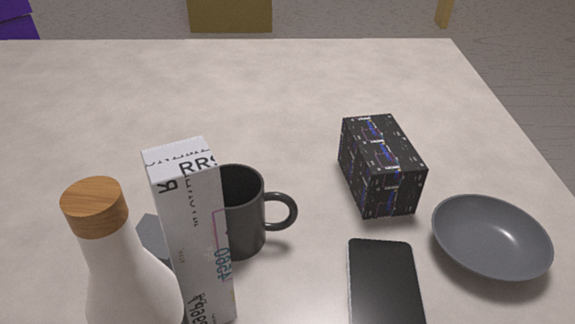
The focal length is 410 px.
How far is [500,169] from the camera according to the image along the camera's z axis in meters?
0.586

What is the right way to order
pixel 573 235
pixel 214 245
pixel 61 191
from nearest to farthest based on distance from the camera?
pixel 214 245 → pixel 573 235 → pixel 61 191

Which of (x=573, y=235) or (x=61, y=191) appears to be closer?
(x=573, y=235)

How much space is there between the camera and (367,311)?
40.0 centimetres

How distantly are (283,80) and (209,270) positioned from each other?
512 millimetres

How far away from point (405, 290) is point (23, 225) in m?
0.456

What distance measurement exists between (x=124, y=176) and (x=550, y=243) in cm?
52.6

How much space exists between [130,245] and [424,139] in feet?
1.703

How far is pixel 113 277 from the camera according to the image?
0.728 ft

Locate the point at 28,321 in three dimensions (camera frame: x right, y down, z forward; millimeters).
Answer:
(-258, 158, 390)

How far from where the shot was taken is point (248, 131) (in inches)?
25.48

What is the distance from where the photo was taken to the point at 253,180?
455mm

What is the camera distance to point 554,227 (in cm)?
50.3

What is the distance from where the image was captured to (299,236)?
48.2 centimetres

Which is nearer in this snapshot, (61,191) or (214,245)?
(214,245)

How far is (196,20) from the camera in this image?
101.78 inches

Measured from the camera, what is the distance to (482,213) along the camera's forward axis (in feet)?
1.649

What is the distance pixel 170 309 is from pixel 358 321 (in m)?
0.208

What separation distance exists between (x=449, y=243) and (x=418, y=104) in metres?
0.313

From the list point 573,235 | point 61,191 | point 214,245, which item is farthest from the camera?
point 61,191

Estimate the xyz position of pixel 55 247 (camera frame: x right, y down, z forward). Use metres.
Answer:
(-0.272, 0.100, 0.461)

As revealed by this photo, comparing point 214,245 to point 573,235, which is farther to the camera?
point 573,235

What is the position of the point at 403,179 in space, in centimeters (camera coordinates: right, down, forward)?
(13.2, 2.0, 47.0)
